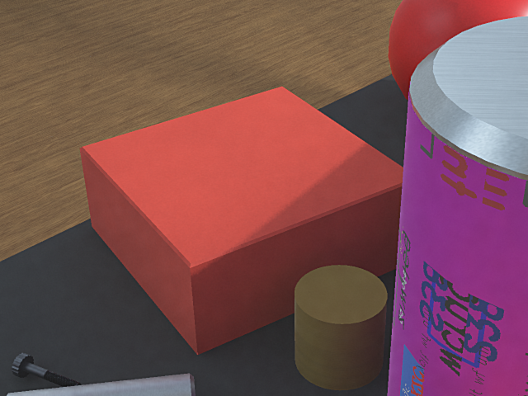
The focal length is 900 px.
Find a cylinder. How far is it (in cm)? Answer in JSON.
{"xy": [340, 327], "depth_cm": 25.3}
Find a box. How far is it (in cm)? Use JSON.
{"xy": [241, 209], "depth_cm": 28.4}
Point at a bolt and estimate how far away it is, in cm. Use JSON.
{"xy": [28, 367], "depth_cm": 27.1}
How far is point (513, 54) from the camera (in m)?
0.171
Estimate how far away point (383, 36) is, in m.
2.453
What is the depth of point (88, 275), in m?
0.316
